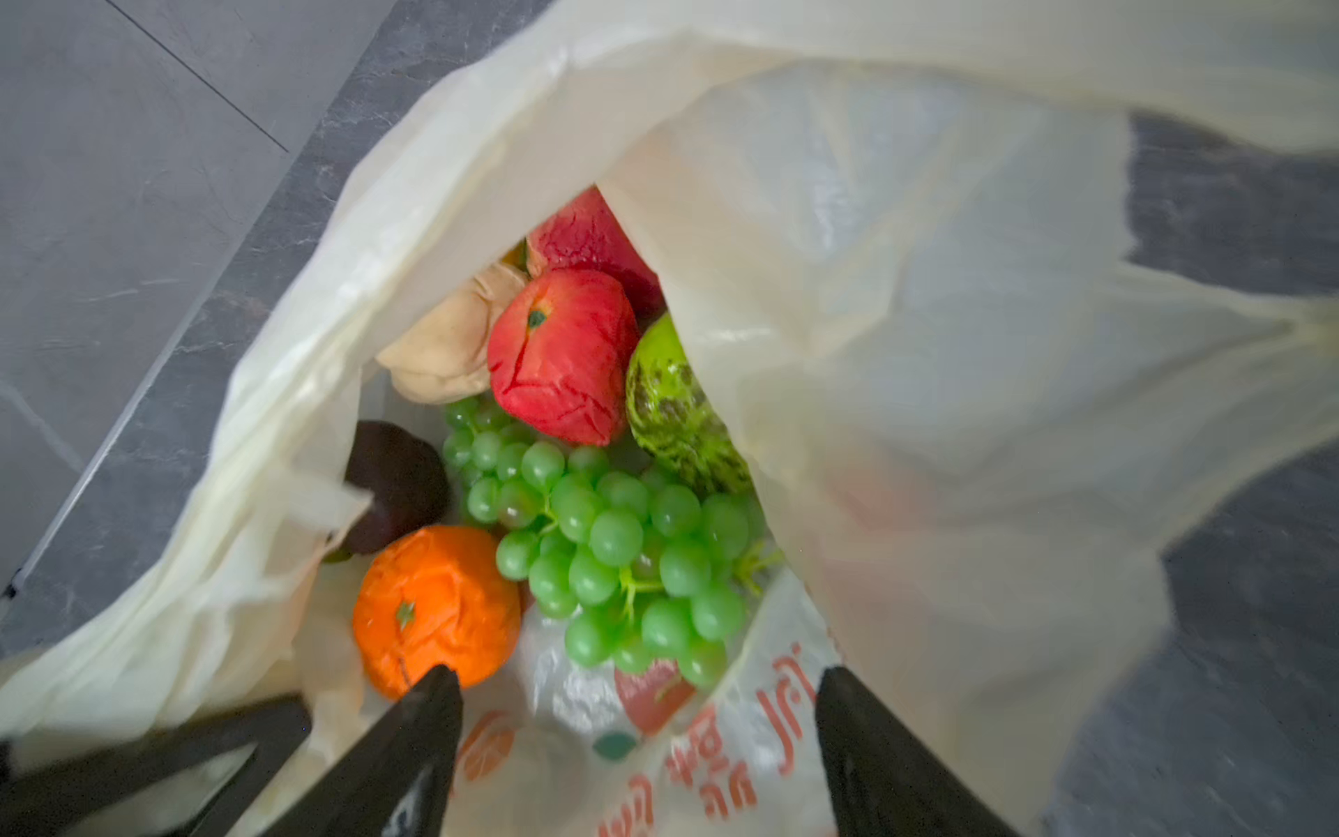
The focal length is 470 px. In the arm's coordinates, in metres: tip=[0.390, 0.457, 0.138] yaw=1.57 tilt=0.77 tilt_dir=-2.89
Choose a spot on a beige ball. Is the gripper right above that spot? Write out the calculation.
Beige ball: pixel (449, 354)
Where the gripper would land: (687, 629)
Gap right in the image ≈ -0.101 m
Gap up in the image ≈ 0.104 m
Image right, in the arm's axes = (cos(yaw), sin(yaw)) = (cos(1.57), sin(1.57)) = (0.001, 1.000)
Image up, in the arm's axes = (-sin(yaw), cos(yaw)) = (-1.000, 0.001)
Move = gap right × image right + gap up × image up = -0.101 × (0.001, 1.000) + 0.104 × (-1.000, 0.001) = (-0.104, -0.101) m
Goal = tip + move = (0.390, 0.457) + (-0.104, -0.101) = (0.286, 0.356) m
Distance to move = √((-0.104)² + (-0.101)²) = 0.145 m
Lined up (within 0.02 m)? 0.145 ≥ 0.02, so no
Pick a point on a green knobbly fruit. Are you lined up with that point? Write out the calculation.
Green knobbly fruit: pixel (674, 413)
Where the gripper would land: (687, 629)
Gap right in the image ≈ -0.001 m
Gap up in the image ≈ 0.070 m
Image right, in the arm's axes = (cos(yaw), sin(yaw)) = (cos(1.57), sin(1.57)) = (0.001, 1.000)
Image up, in the arm's axes = (-sin(yaw), cos(yaw)) = (-1.000, 0.001)
Move = gap right × image right + gap up × image up = -0.001 × (0.001, 1.000) + 0.070 × (-1.000, 0.001) = (-0.070, -0.001) m
Goal = tip + move = (0.390, 0.457) + (-0.070, -0.001) = (0.320, 0.456) m
Distance to move = √((-0.070)² + (-0.001)²) = 0.070 m
Lined up (within 0.02 m)? 0.070 ≥ 0.02, so no
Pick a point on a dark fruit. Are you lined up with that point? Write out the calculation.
Dark fruit: pixel (395, 485)
Where the gripper would land: (687, 629)
Gap right in the image ≈ -0.142 m
Gap up in the image ≈ 0.055 m
Image right, in the arm's axes = (cos(yaw), sin(yaw)) = (cos(1.57), sin(1.57)) = (0.001, 1.000)
Image up, in the arm's axes = (-sin(yaw), cos(yaw)) = (-1.000, 0.001)
Move = gap right × image right + gap up × image up = -0.142 × (0.001, 1.000) + 0.055 × (-1.000, 0.001) = (-0.055, -0.142) m
Goal = tip + move = (0.390, 0.457) + (-0.055, -0.142) = (0.335, 0.315) m
Distance to move = √((-0.055)² + (-0.142)²) = 0.152 m
Lined up (within 0.02 m)? 0.152 ≥ 0.02, so no
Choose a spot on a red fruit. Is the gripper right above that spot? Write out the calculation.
Red fruit: pixel (561, 363)
Where the gripper would land: (687, 629)
Gap right in the image ≈ -0.043 m
Gap up in the image ≈ 0.090 m
Image right, in the arm's axes = (cos(yaw), sin(yaw)) = (cos(1.57), sin(1.57)) = (0.001, 1.000)
Image up, in the arm's axes = (-sin(yaw), cos(yaw)) = (-1.000, 0.001)
Move = gap right × image right + gap up × image up = -0.043 × (0.001, 1.000) + 0.090 × (-1.000, 0.001) = (-0.090, -0.043) m
Goal = tip + move = (0.390, 0.457) + (-0.090, -0.043) = (0.300, 0.414) m
Distance to move = √((-0.090)² + (-0.043)²) = 0.100 m
Lined up (within 0.02 m)? 0.100 ≥ 0.02, so no
